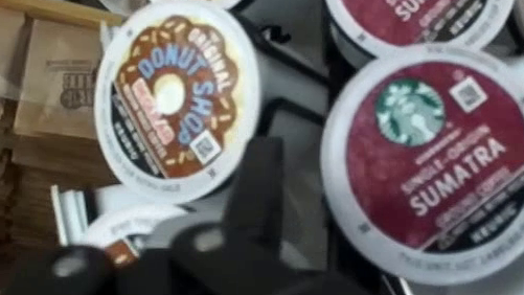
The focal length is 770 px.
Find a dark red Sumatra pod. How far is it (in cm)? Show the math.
Location: (443, 159)
Edges: (438, 45), (438, 285)
Apparent size = 285 - 45 = 240 px
True size ≈ 5.0 cm
Depth = focal length · true size / apparent size = 770 · 5.0 / 240 = 16.0 cm
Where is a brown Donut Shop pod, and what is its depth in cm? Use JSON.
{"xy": [177, 99], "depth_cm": 18.3}
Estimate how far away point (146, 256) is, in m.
0.12
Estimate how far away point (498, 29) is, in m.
0.18
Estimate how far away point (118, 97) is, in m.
0.19
